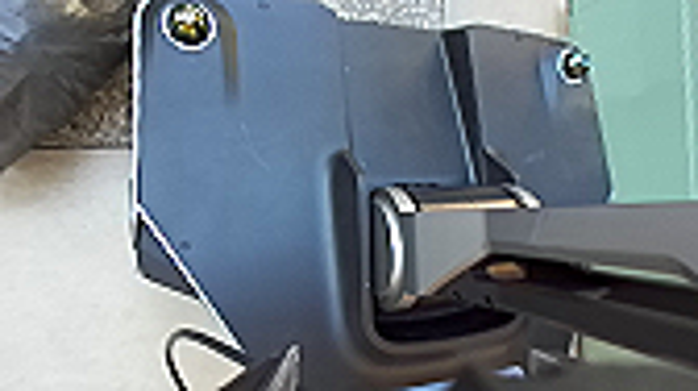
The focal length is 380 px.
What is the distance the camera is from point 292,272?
402 millimetres

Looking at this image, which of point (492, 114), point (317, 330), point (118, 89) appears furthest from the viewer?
point (118, 89)

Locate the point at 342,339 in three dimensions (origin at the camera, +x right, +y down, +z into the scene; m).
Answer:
(-0.007, 0.151, 0.398)

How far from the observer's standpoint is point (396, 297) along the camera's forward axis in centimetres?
36.5

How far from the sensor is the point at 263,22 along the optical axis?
43.9cm

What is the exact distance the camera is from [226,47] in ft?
1.373

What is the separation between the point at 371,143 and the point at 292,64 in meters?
0.138

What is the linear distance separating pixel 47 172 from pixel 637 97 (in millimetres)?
1149

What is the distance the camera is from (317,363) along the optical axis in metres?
0.393

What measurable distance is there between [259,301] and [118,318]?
1.309 ft

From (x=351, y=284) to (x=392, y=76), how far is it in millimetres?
300

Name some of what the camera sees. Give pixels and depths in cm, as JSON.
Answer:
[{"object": "trash bag", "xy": [51, 56], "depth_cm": 48.1}]

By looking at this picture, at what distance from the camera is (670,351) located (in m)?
0.231

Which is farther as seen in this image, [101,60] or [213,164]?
[101,60]

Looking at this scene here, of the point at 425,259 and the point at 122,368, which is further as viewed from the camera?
the point at 122,368

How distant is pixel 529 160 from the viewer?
539 millimetres

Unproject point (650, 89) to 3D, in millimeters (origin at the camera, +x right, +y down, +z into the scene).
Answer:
(633, -224, 790)

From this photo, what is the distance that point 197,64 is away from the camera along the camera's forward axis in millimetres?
406
